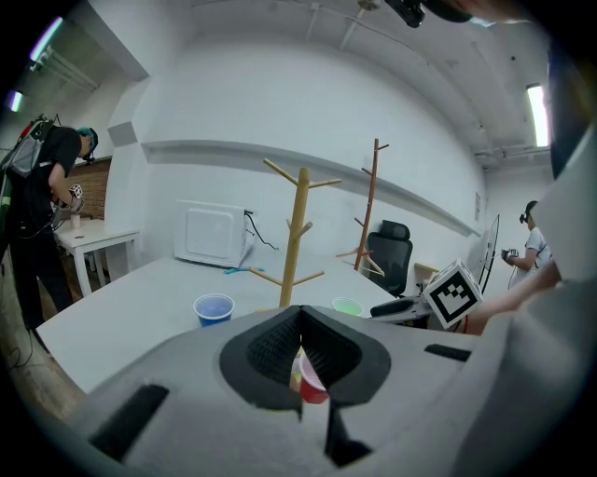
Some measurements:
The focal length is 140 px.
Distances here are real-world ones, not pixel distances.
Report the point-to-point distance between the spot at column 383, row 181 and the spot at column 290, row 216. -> 910 mm
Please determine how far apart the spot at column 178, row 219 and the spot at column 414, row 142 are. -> 2094 mm
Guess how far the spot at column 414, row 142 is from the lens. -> 1097 mm
